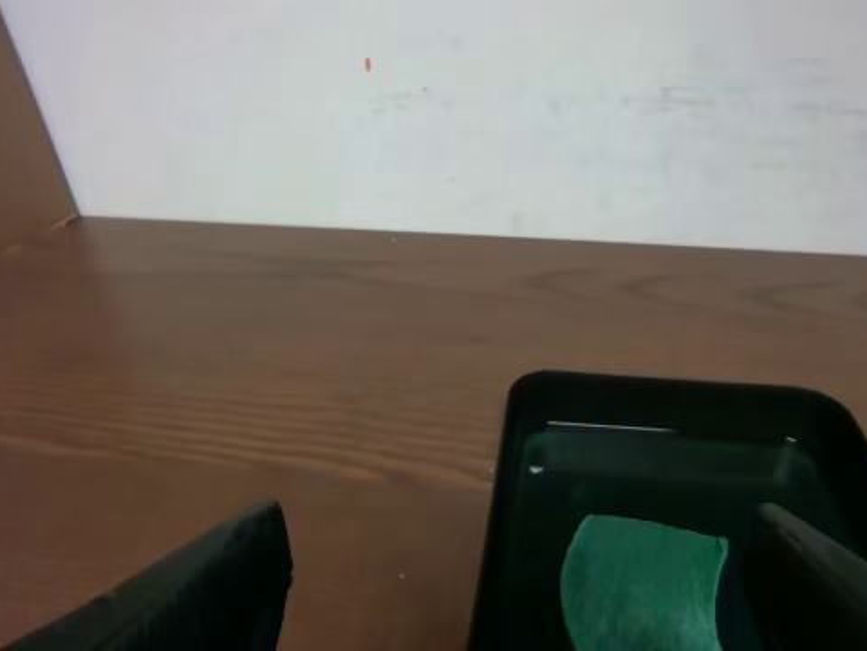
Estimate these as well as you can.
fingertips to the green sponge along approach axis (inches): 4
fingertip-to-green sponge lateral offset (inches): 2 right
